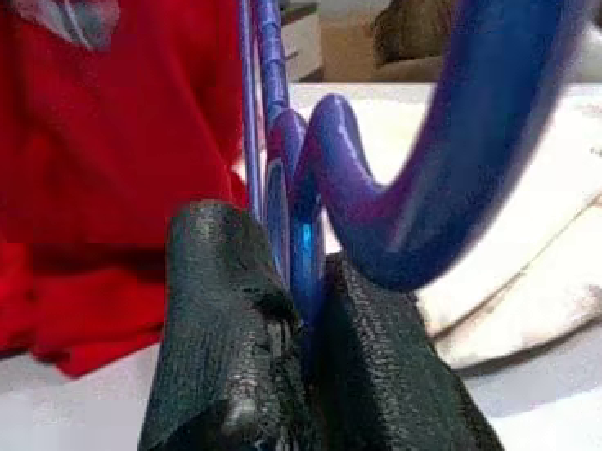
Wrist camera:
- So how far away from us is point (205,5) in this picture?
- Point (205,5) sits about 28.7 centimeters away.
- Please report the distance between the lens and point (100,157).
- About 32.9 centimeters from the camera.
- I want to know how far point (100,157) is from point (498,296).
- approx 20.7 centimeters
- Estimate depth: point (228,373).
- 6.1 centimeters.
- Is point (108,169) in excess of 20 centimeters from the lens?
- yes
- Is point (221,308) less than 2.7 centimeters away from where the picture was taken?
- no
